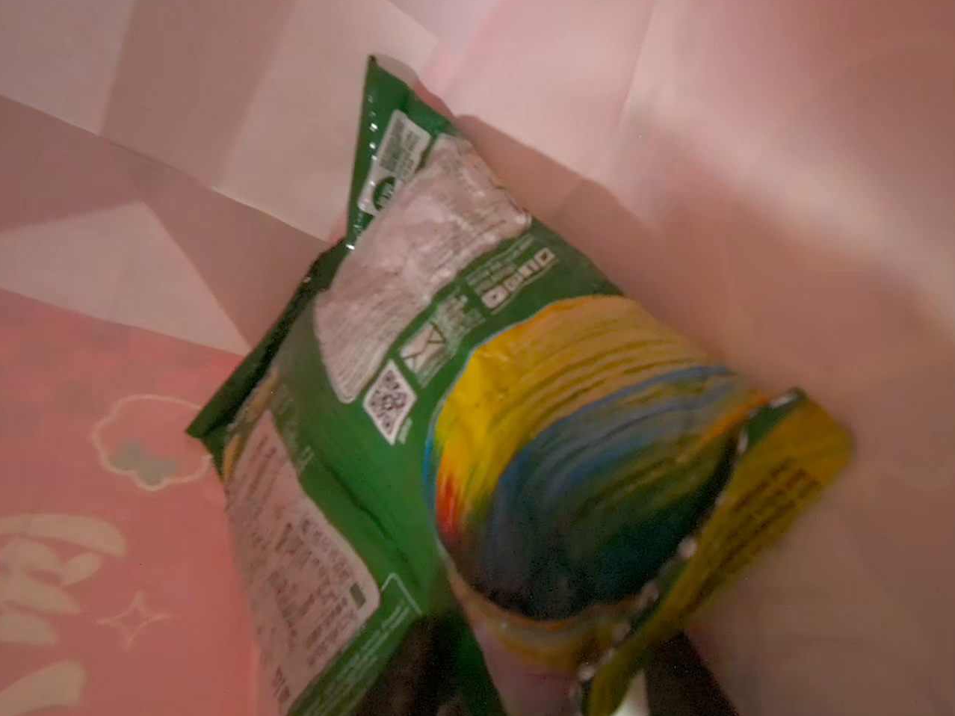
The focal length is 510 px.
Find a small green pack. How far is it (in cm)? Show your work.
Position in the image: (450, 416)
Opposite edges: (275, 689), (600, 272)
Apparent span = √((600 − 275)² + (689 − 272)²) = 529 px
Actual span ≈ 9.7 cm
Depth = focal length × actual span / apparent span = 510 × 9.7 / 529 = 9.4 cm
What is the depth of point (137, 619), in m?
0.128
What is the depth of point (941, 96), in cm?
7.6
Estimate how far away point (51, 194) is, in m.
0.129
